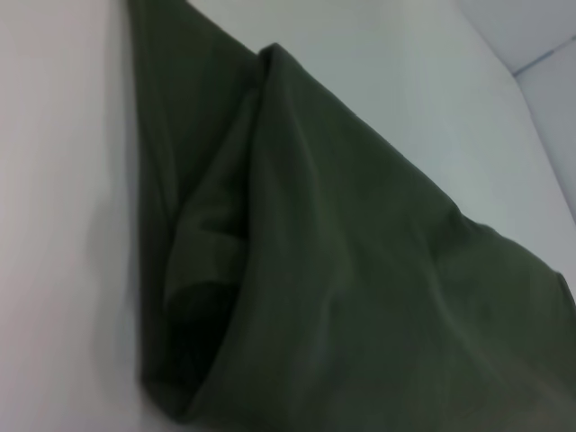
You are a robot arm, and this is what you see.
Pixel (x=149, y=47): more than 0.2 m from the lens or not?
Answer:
yes
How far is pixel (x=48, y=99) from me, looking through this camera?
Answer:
approximately 20.4 cm
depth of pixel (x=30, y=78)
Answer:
approximately 20.2 cm
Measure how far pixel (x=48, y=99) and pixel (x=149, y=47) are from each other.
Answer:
approximately 7.0 cm
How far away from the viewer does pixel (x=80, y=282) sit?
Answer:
approximately 17.9 cm
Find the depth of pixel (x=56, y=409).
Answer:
approximately 15.5 cm
